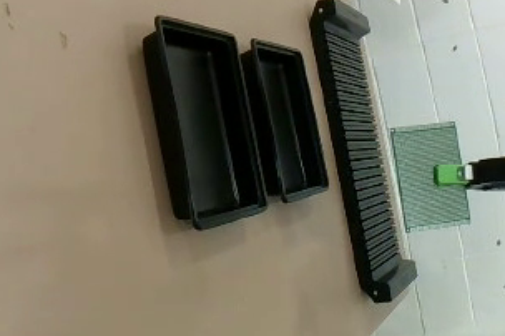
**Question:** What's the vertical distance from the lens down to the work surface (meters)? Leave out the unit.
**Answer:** 0.314

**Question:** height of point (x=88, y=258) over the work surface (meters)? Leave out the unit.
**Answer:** 0.000

